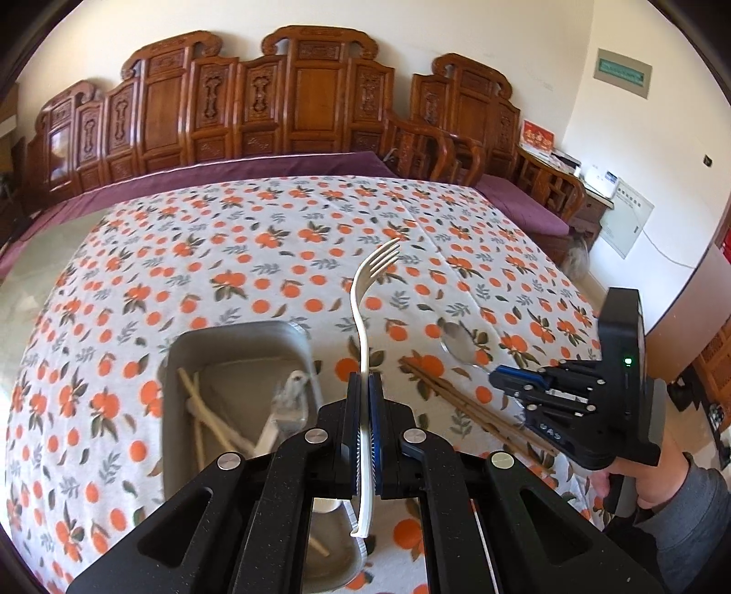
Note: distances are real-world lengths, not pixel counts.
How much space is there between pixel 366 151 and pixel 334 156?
186 mm

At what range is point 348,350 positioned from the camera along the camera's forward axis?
0.951 ft

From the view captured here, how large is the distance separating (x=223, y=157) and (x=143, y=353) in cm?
112.1

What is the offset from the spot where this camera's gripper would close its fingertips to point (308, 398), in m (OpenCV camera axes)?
(-0.051, 0.044, 0.111)

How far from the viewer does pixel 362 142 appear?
1.140 m

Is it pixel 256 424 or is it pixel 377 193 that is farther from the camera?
pixel 377 193

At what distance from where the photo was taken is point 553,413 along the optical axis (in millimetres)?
171

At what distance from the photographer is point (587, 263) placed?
1.418 meters

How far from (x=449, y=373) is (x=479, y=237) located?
1.126 feet

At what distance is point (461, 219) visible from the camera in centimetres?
56.5

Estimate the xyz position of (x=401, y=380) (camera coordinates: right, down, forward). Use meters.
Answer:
(0.037, 0.070, 0.274)

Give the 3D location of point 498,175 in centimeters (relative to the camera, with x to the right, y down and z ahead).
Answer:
(78.2, -79.6, 137.8)

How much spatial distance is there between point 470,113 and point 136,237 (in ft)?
5.090

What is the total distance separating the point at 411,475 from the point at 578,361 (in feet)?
0.808

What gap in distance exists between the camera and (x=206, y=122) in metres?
0.875

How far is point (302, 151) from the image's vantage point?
109.3 cm

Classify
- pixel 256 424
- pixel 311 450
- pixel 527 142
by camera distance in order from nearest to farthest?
pixel 311 450, pixel 256 424, pixel 527 142

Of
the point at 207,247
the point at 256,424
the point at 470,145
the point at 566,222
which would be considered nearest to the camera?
the point at 256,424

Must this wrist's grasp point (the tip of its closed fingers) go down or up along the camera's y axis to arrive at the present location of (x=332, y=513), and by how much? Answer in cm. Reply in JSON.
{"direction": "down", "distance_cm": 12.3}

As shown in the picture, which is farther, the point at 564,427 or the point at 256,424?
the point at 256,424

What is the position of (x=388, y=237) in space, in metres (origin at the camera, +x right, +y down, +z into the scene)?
(0.038, -0.121, 0.454)

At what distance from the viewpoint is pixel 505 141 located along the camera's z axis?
126.7 centimetres

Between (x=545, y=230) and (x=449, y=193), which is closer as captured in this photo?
(x=449, y=193)

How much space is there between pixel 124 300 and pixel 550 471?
559 millimetres

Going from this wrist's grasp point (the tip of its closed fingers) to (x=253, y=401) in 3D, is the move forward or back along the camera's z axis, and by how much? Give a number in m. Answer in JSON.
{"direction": "forward", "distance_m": 0.100}

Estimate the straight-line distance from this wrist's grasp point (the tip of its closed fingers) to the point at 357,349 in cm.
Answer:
16.2

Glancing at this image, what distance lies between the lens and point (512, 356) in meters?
0.316
